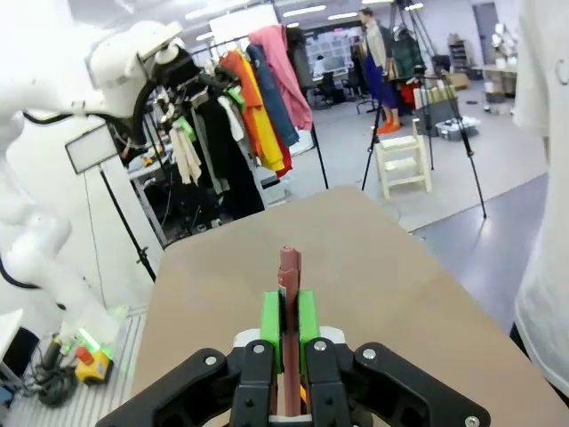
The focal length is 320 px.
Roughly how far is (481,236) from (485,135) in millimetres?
2115

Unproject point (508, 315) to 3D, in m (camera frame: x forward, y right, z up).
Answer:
(1.344, 1.165, -0.491)

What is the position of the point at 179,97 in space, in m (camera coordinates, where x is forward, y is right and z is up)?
(0.480, -0.171, 0.200)

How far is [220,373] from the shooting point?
9.6 cm

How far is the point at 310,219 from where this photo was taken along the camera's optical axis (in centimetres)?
83.7

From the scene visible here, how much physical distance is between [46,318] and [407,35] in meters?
4.517

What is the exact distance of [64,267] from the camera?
0.708 m

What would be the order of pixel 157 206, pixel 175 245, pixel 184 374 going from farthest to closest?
pixel 157 206 > pixel 175 245 > pixel 184 374

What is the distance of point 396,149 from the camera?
2506 millimetres

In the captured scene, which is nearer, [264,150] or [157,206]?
[264,150]

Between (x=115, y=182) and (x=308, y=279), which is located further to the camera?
(x=115, y=182)

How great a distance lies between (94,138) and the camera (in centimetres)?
96.3

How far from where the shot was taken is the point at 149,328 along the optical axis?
614mm

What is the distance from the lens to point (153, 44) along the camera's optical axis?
1.402ft

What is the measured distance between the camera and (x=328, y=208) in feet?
2.795

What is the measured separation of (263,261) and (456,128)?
3375 millimetres

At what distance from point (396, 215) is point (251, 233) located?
6.028ft
